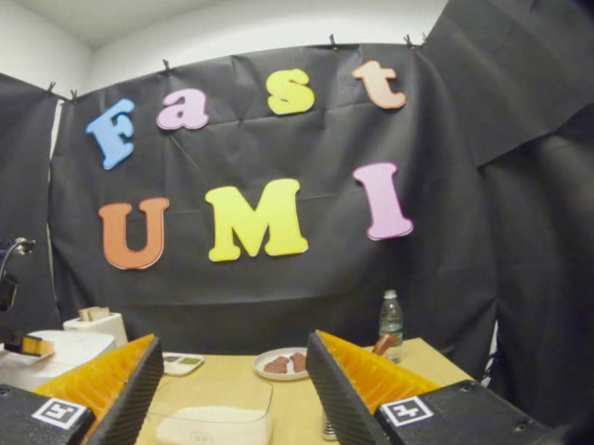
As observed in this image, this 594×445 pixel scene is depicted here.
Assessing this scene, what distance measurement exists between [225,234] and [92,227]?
0.591 metres

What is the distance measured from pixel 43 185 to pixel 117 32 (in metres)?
1.973

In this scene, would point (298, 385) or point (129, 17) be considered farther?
point (129, 17)

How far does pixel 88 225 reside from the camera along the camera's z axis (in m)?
1.012

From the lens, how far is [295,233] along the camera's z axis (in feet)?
3.417

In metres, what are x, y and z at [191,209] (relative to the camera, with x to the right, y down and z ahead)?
(-0.395, -0.057, 1.053)

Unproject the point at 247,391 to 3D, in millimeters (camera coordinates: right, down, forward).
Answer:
(-88, 427, 550)

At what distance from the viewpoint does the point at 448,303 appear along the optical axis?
95.4 cm

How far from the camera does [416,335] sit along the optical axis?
3.111 ft

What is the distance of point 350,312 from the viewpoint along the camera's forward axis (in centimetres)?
97.2

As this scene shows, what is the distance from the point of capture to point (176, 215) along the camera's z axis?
1.038 meters

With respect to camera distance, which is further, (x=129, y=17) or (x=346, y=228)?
(x=129, y=17)

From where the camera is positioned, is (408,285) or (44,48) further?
(44,48)

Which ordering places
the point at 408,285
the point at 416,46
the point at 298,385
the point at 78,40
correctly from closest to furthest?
the point at 298,385
the point at 408,285
the point at 416,46
the point at 78,40

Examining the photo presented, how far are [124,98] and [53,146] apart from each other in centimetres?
46.2

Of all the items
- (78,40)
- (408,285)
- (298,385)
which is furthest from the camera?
(78,40)

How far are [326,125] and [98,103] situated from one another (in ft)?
3.764

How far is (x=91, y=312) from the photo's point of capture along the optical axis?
2.665 feet

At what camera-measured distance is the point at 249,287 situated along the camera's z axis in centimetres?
99.0

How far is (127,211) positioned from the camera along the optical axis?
3.442 ft

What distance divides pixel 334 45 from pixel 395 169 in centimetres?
83.0

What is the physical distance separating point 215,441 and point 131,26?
3.045m

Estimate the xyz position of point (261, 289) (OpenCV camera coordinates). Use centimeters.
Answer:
(-11.6, 26.4, 99.0)
